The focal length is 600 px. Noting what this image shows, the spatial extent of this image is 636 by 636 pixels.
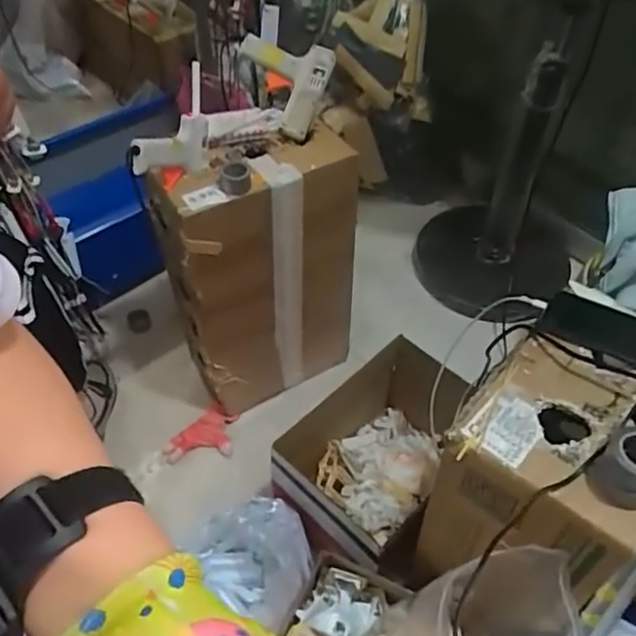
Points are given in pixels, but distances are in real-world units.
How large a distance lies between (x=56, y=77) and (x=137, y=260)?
114.0 cm

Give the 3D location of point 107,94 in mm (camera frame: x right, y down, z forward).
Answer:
(-783, -830, 2228)

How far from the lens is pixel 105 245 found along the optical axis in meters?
1.431

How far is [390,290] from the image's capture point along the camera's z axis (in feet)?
5.686

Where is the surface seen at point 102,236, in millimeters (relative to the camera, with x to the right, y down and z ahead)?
(-507, -191, 1411)

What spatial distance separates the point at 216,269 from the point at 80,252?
0.480 m

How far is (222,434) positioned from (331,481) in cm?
27.1

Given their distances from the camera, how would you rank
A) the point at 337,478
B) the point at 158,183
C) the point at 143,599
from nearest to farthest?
the point at 143,599 → the point at 158,183 → the point at 337,478

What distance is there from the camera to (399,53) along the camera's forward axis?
1.830 m

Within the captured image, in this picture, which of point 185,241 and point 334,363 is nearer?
point 185,241

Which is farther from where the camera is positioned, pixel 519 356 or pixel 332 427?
pixel 332 427

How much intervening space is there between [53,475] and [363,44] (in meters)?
1.877

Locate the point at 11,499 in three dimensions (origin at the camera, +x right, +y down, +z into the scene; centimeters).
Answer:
(-12.4, 7.4, 24.3)

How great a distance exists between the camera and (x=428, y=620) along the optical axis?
0.689m

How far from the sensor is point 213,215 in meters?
0.996

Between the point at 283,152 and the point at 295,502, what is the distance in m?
0.609

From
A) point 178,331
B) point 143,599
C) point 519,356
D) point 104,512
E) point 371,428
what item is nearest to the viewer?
point 143,599

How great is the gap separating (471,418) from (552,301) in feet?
0.783

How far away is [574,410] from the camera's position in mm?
703

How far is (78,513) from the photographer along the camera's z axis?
0.797ft

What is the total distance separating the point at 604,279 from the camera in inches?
38.15

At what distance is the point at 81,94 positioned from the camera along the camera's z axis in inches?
88.29

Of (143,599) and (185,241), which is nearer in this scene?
(143,599)
